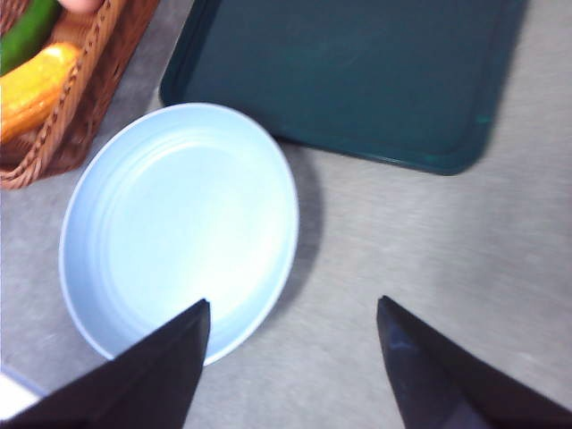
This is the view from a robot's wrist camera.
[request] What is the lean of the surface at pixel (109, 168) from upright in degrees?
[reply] 27 degrees.
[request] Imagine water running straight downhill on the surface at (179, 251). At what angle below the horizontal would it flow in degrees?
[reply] 4 degrees.
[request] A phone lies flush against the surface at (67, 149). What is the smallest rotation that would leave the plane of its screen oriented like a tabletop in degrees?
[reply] 61 degrees.
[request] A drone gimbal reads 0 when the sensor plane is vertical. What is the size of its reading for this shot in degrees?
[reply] 66 degrees.
